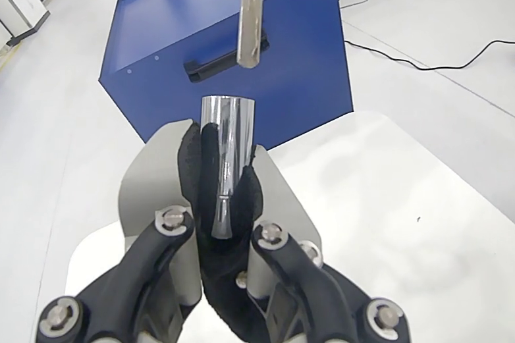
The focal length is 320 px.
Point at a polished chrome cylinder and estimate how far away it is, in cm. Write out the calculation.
Location: (226, 144)
Opposite edges: (222, 238), (228, 96)
Apparent span = √((228 - 222)² + (238 - 96)²) = 142 px
Real span ≈ 5.0 cm
Depth = focal length × real span / apparent span = 320 × 5.0 / 142 = 11.3 cm
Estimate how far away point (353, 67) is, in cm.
171.6
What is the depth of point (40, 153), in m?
2.28
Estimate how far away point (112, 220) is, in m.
1.52
